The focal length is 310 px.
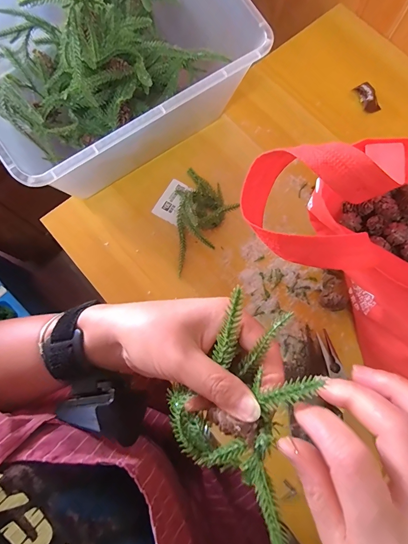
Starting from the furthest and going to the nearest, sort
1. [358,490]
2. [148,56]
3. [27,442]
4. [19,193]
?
[19,193], [148,56], [27,442], [358,490]

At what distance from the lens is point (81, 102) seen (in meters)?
0.363

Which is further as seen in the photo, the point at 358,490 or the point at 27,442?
the point at 27,442

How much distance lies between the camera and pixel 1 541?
0.565 feet

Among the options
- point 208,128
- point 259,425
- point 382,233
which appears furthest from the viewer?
point 208,128

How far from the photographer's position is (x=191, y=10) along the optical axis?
0.404 m

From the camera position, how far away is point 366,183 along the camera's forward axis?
0.162 meters

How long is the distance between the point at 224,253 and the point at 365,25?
464mm

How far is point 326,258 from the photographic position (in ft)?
0.644

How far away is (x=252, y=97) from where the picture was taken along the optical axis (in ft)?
1.526

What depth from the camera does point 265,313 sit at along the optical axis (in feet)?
1.264

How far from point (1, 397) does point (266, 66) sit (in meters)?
0.546

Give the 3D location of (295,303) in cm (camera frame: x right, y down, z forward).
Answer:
(11.5, 3.9, 39.2)

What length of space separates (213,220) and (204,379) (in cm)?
24.7

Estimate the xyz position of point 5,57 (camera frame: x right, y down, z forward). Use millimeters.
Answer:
(-274, -297, 423)

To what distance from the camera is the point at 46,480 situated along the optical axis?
0.642 ft

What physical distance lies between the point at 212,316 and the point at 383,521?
121 millimetres

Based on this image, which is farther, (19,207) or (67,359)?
(19,207)

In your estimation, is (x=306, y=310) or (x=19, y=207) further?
(x=19, y=207)

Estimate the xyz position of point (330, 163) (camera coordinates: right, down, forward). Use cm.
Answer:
(6.7, -5.7, 16.1)

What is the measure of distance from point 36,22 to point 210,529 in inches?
26.01

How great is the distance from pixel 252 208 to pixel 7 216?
0.629m

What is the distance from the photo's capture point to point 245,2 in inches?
12.46
